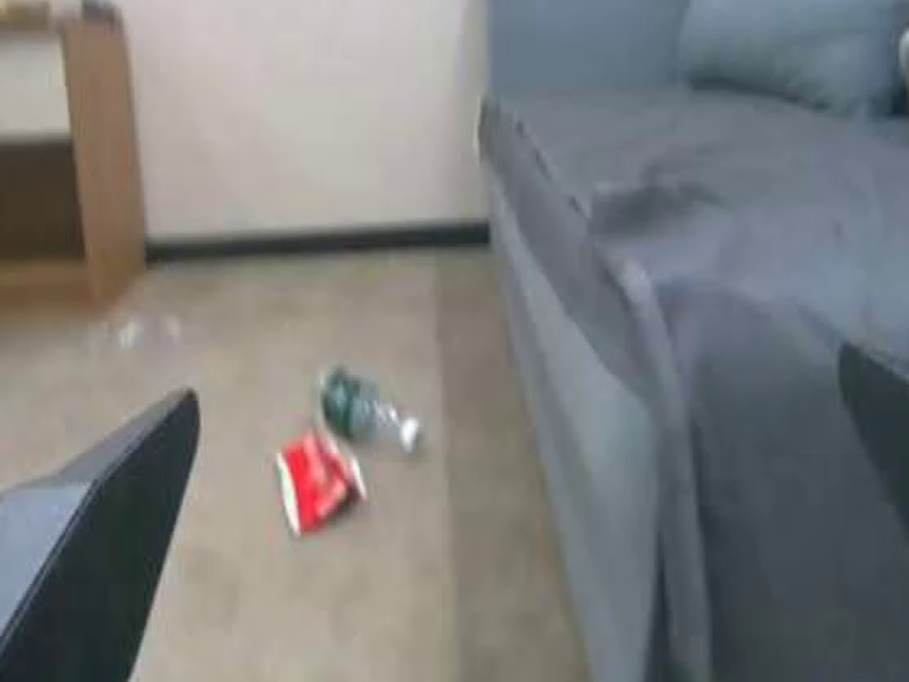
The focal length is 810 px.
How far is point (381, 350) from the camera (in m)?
1.383
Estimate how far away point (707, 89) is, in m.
1.435
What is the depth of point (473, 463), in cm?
103.0
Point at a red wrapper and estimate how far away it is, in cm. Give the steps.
Position in the image: (319, 478)
Endpoints: (284, 499), (349, 456)
Size in the image = sqrt((349 - 284)^2 + (499 - 456)^2) = 78 px
Physical size: about 8.9 cm
Distance from the camera = focal length * physical size / size in the image = 810 * 8.9 / 78 = 92.4 cm
